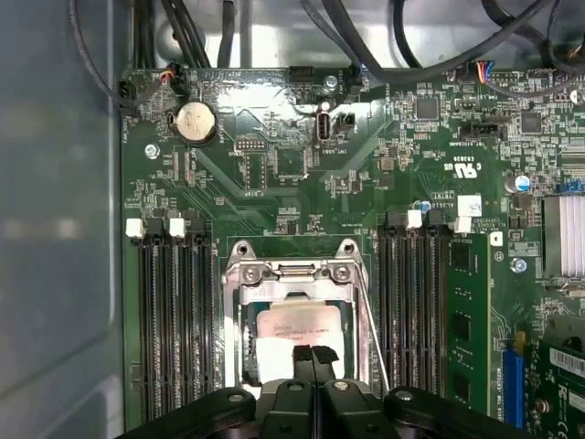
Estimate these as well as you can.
Can you tell how far the socket at <243, 353> is from the camera in inches? Roughly is fine. Around 7 in.
What distance is the chip at <291, 332> from the camera at in inches? Roughly is fine. It's about 7 in away.
What depth does the camera see the surface at <239, 291> at in inches? Roughly is fine. That's 7 in.
depth from camera for the surface at <537, 371>
In inches, please. Roughly is fine. About 7 in from the camera.
Pick the nearer of the surface at <59, 351> and the surface at <567, 88>. The surface at <59, 351>, I think.
What's the distance to the surface at <372, 38> from the camera position in inches? Roughly is fine. Close to 8 in.
